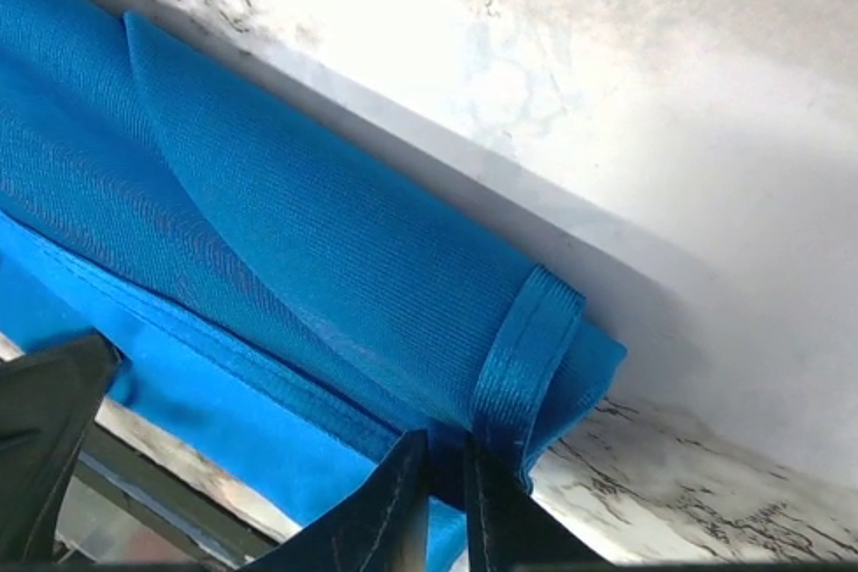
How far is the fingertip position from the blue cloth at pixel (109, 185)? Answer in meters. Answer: Estimated at 0.086 meters.
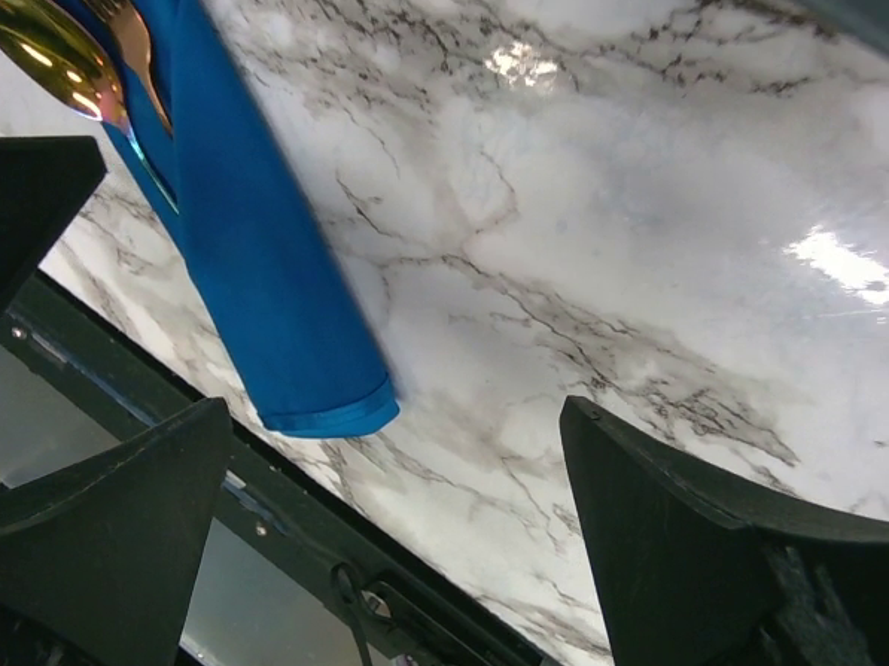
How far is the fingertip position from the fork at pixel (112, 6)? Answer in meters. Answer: Estimated at 0.182 meters.
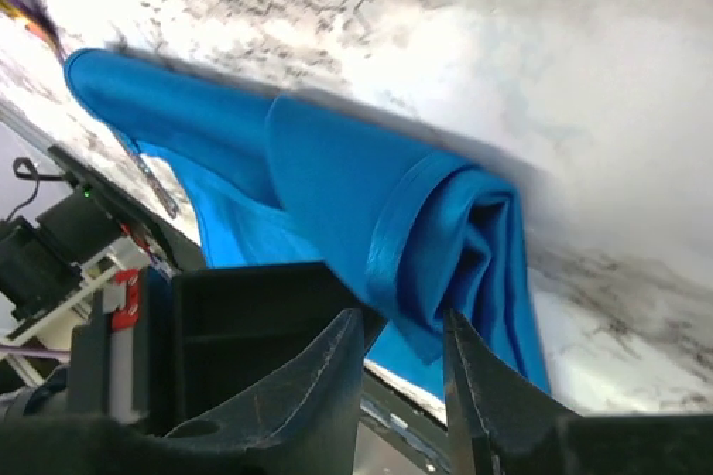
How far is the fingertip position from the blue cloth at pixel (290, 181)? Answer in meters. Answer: Estimated at 0.058 meters.
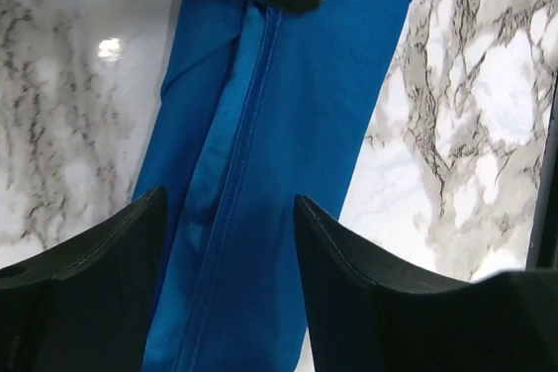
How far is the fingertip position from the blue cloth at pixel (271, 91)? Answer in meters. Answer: Estimated at 0.051 meters.
